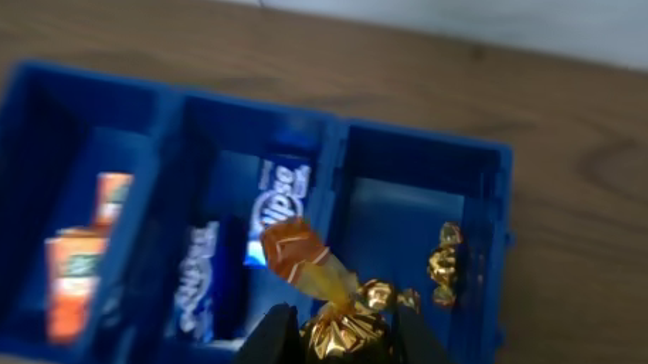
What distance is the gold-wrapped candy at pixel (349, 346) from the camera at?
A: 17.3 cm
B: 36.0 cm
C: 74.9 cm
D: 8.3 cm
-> D
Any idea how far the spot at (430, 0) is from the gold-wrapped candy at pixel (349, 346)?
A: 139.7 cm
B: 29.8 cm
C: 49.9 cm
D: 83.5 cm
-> B
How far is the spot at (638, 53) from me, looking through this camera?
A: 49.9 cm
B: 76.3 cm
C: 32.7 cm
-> C
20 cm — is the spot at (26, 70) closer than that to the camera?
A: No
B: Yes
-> A
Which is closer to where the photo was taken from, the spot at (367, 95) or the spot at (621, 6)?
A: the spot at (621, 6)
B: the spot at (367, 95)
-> A
